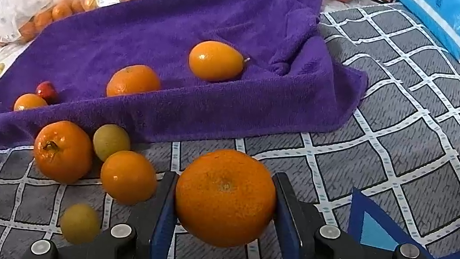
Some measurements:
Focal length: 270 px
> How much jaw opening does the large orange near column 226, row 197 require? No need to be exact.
~4cm
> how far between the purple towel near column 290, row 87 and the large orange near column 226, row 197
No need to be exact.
~9cm
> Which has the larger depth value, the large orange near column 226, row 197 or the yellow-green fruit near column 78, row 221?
the yellow-green fruit
